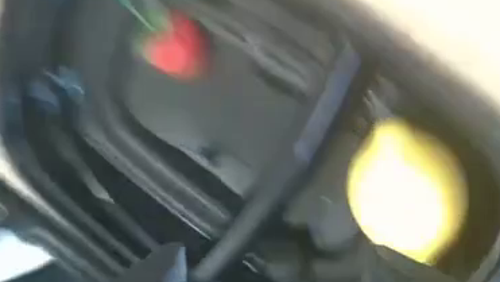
- Teleop check — nudging the hand 2.3 centimeters forward, would it still be short of the yellow lemon at 406,176?
= yep
- How far do the fingertips need to slide left or right to match up with the yellow lemon at 406,176, in cm? Round it.
= 5 right
